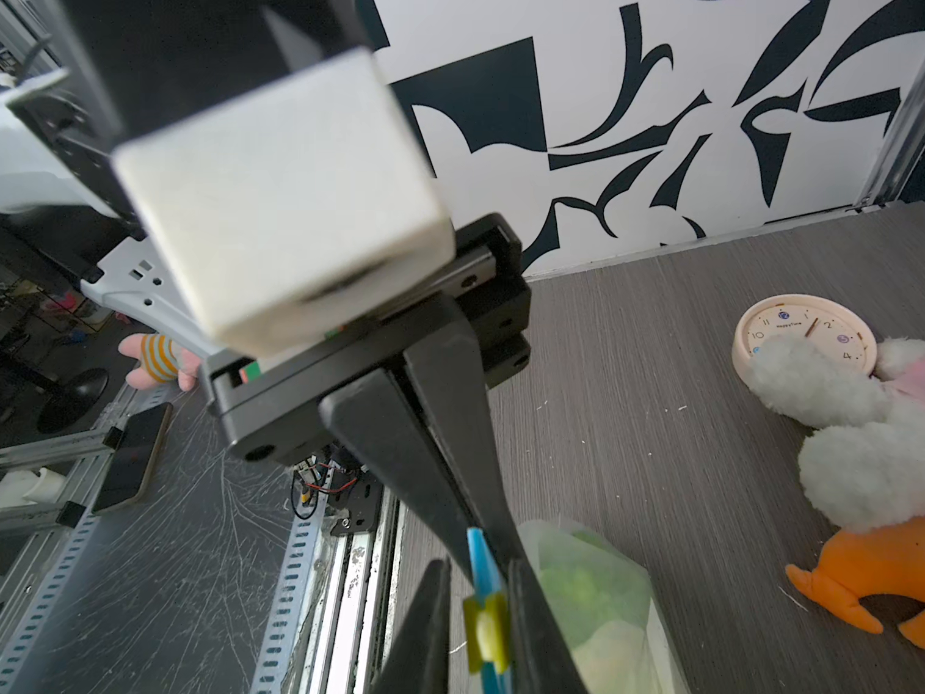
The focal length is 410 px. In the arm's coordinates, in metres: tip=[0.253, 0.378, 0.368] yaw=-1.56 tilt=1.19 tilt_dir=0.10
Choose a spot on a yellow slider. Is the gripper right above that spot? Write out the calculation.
Yellow slider: at (487, 629)
Where the gripper would land: (586, 691)
Offset right in the picture ~ -0.002 m
Offset up in the picture ~ -0.009 m, ignoring height (the point only appears above the landing spot because of the viewpoint)
Picture right, in the arm's axes = (cos(yaw), sin(yaw)) = (cos(-1.56), sin(-1.56)) = (0.011, -1.000)
Picture up, in the arm's axes = (-sin(yaw), cos(yaw)) = (1.000, 0.011)
Move = offset right * picture right + offset up * picture up = -0.002 * (0.011, -1.000) + (-0.009) * (1.000, 0.011) = (-0.009, 0.002) m
Goal = tip + move = (0.253, 0.378) + (-0.009, 0.002) = (0.244, 0.380) m
Length of the move = sqrt((-0.009)**2 + 0.002**2) = 0.009 m
Lined up (within 0.02 m)? 0.009 < 0.02, so yes
